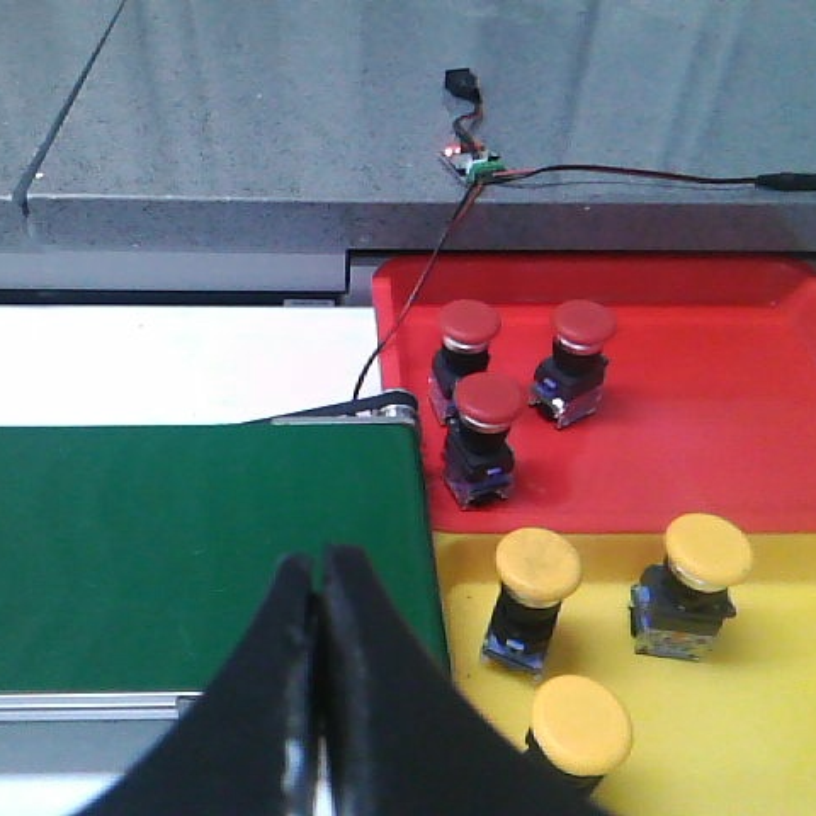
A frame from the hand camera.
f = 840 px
the yellow tray at (750, 730) distance to camera (mm) ... 392
breadth of the yellow button at (580, 723) (mm) ... 36
d(the yellow button at (580, 723), the red tray at (728, 417)) (mm) ... 302
farther item, the yellow button at (580, 723) vs the red tray at (728, 417) ... red tray
